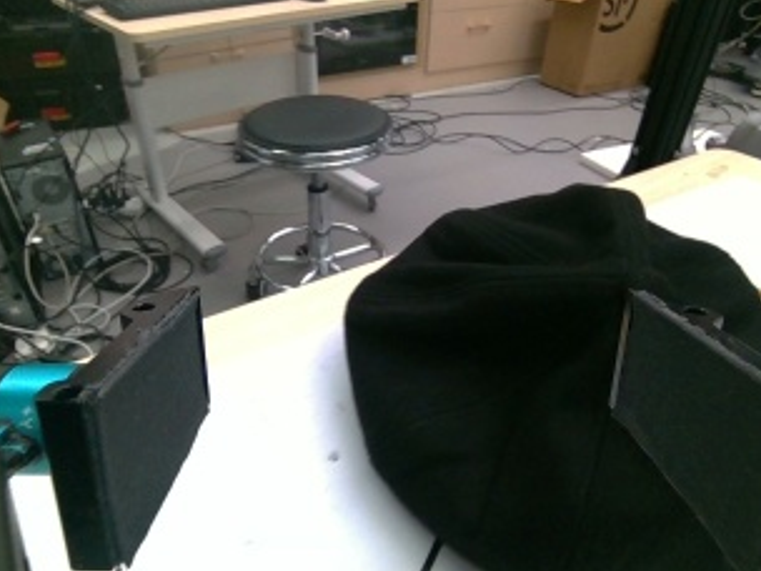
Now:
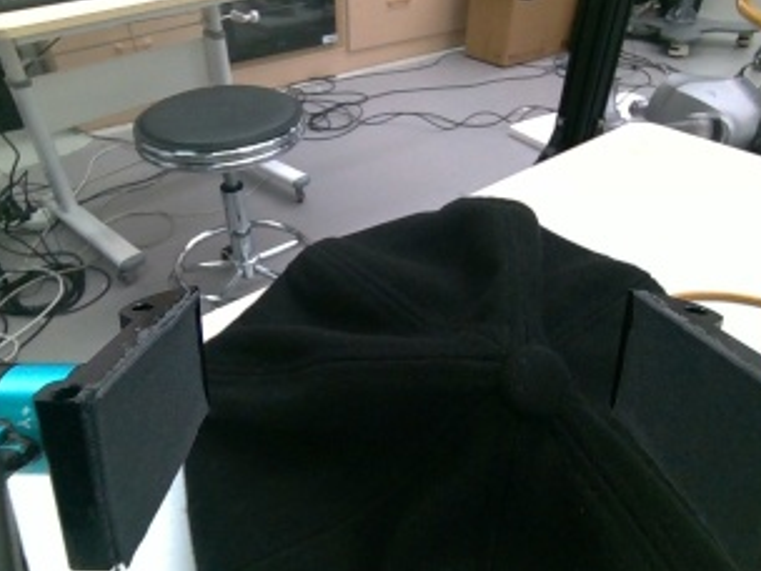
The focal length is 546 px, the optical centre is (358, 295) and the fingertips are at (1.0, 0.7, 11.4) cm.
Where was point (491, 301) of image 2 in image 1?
[610, 246]
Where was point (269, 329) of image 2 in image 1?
[424, 265]
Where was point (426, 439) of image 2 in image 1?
[560, 334]
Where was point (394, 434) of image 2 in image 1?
[533, 332]
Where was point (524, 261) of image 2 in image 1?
[635, 226]
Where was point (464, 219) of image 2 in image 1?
[580, 197]
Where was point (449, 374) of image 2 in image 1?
[582, 286]
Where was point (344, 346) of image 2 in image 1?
[494, 272]
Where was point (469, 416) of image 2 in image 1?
[596, 315]
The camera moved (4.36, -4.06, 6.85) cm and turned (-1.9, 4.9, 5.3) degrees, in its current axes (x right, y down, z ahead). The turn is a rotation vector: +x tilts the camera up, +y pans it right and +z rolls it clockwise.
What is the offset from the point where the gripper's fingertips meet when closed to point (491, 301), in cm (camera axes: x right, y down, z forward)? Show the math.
In image 1: (610, 246)
Lens distortion: small
With the camera's turn undone = (610, 246) rotated by (1.9, -4.9, -5.3) degrees = (550, 209)
Disparity in y = 209 - 301 = -92 px
Pixels from centre = 209 - 295 = -86 px
Depth = (focal length · move down - pixels from centre · move ahead) / disparity = (546 · (-4.06) - (-86) · 6.85) / (-92) = (-2216.76 - (-589.1)) / (-92) = -1627.66 / (-92) = 17.7 cm
Right of the camera = (x - centre x) · depth / focal length = (491 - 358) · 17.7 / 546 = 4.3 cm
Down from the camera = (y - centre y) · depth / focal length = (301 - 295) · 17.7 / 546 = 0.2 cm
From the fingertips = (right, down, depth) - fingertips = (4.3, 0.2, 17.7) - (1.0, 0.7, 11.4) = (3.3, -0.5, 6.3) cm
Between the fingers? no
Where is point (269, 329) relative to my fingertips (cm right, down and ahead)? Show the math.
In image 1: (424, 265)
Lens distortion: small
With the camera's turn undone = (424, 265) rotated by (1.9, -4.9, -5.3) degrees = (373, 243)
Disparity in x = 373 - 269 = 104 px
Pixels from centre = 373 - 358 = 15 px
Depth = (focal length · move right - pixels from centre · move ahead) / disparity = (546 · 4.36 - 15 · 6.85) / 104 = (2380.56 - 102.75) / 104 = 2277.81 / 104 = 21.9 cm
Right of the camera = (x - centre x) · depth / focal length = (269 - 358) · 21.9 / 546 = -3.6 cm
Down from the camera = (y - centre y) · depth / focal length = (329 - 295) · 21.9 / 546 = 1.4 cm
From the fingertips = (right, down, depth) - fingertips = (-3.6, 1.4, 21.9) - (1.0, 0.7, 11.4) = (-4.6, 0.7, 10.5) cm
Between the fingers? no
